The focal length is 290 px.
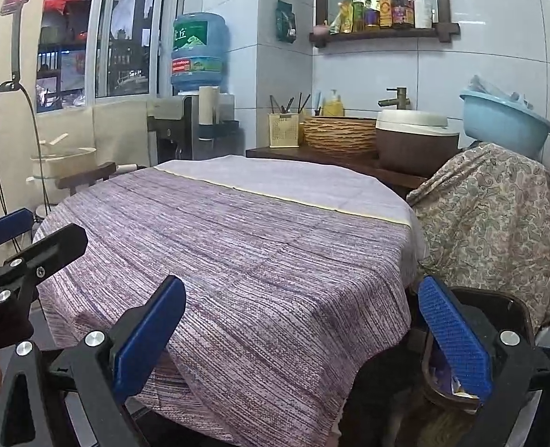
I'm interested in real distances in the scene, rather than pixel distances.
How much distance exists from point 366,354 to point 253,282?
0.549 ft

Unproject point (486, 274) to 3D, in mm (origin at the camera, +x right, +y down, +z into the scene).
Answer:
(575, 160, 646)

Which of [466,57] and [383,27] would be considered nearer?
[466,57]

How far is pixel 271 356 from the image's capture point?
0.258 meters

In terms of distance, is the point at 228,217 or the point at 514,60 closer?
the point at 228,217

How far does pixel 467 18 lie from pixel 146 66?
161.4cm

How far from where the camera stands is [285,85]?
1.301 metres

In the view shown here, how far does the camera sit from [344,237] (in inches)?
16.37

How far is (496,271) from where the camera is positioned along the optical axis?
2.036ft

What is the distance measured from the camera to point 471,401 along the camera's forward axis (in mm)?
275

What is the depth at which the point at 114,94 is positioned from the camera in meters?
1.265

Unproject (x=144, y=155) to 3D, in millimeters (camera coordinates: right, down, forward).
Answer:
(-691, -335, 1391)

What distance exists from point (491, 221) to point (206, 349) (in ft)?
2.465

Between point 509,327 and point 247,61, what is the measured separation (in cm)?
136.7

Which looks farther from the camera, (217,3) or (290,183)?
(217,3)

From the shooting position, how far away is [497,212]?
60.8cm

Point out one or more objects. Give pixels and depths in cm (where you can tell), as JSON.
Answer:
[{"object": "bin", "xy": [498, 306], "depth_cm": 46.0}, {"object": "little trash", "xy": [444, 378]}]

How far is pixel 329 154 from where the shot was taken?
1.036 meters
